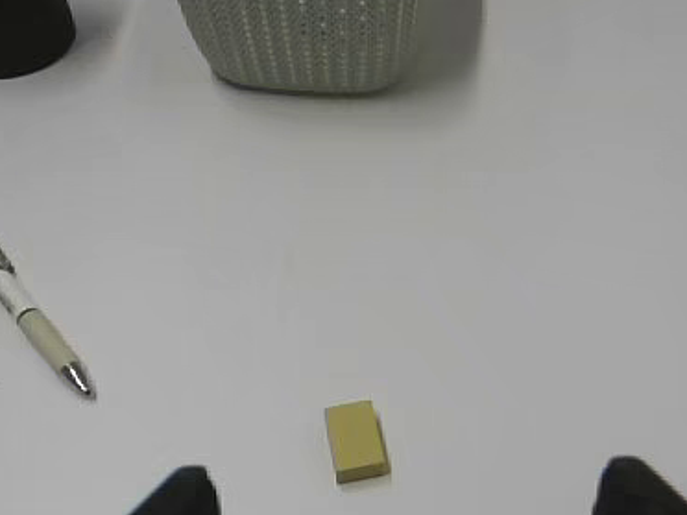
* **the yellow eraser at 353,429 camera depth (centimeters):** 38
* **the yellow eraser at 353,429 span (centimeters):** 3
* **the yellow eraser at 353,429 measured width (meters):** 0.02
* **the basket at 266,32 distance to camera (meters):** 0.49
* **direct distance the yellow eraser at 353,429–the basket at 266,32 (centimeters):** 24
